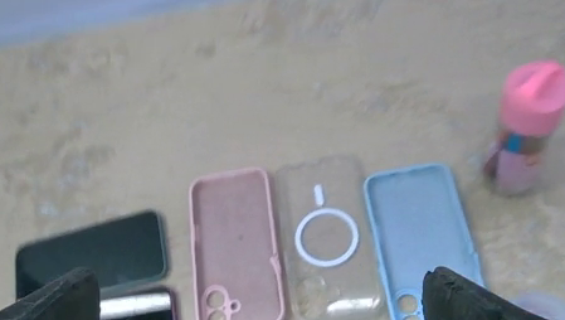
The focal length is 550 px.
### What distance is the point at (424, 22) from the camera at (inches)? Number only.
22.7

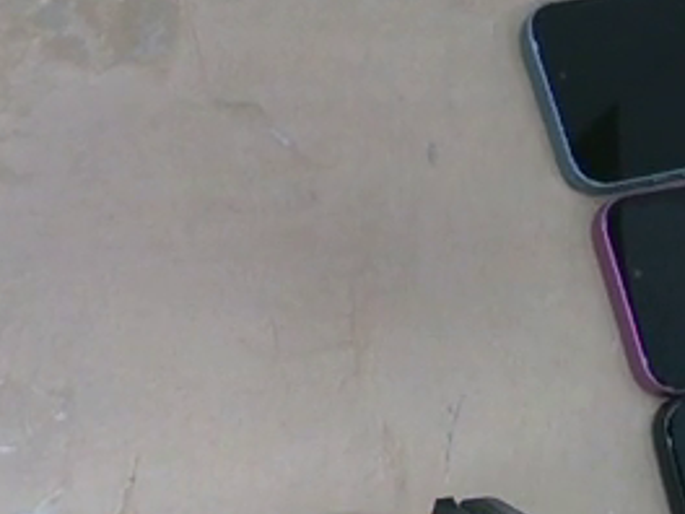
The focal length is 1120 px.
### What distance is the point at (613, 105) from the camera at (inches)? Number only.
16.3

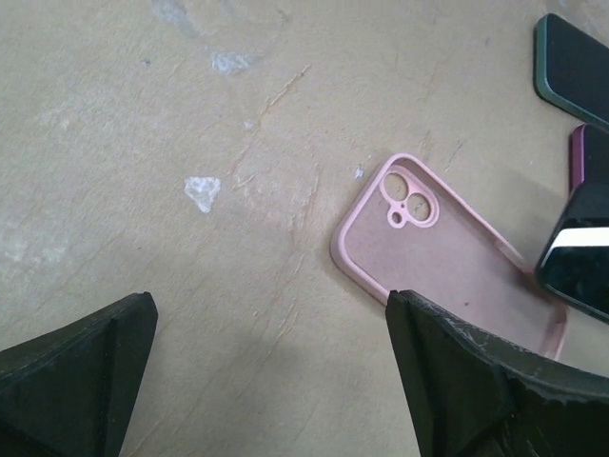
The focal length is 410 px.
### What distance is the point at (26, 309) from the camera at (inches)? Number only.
5.9

